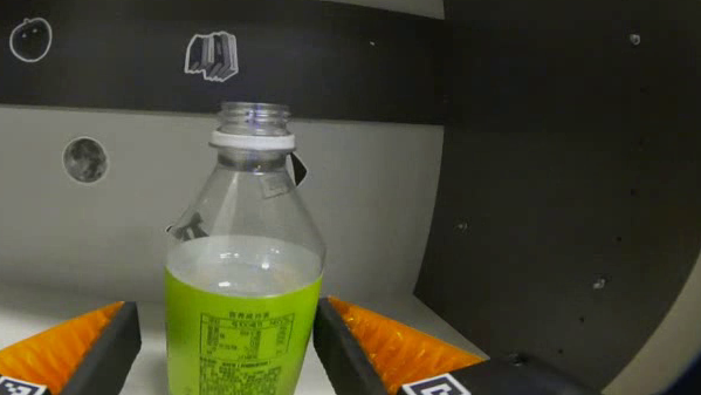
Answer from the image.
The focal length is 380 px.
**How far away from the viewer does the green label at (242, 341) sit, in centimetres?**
Approximately 12.6 centimetres.

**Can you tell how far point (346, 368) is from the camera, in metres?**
0.122 metres from the camera.

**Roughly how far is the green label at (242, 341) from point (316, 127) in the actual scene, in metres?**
Straight line: 0.220 metres.

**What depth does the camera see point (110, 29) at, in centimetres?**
I'd say 21.9 centimetres.

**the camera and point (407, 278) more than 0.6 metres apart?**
no

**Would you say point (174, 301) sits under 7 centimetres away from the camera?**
no

